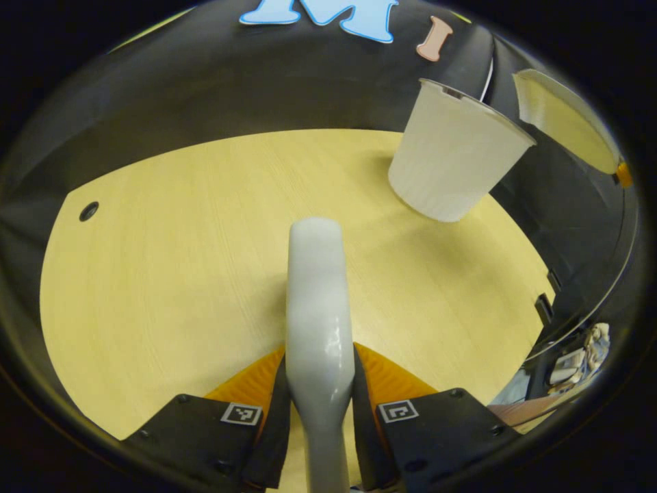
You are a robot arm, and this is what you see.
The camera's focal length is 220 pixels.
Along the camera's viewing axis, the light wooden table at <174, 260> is 20 cm out.
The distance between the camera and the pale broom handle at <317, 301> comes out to 12 cm.
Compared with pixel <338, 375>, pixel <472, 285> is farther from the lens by 18 cm.
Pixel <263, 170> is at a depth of 32 cm.
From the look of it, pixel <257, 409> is 6 cm from the camera.
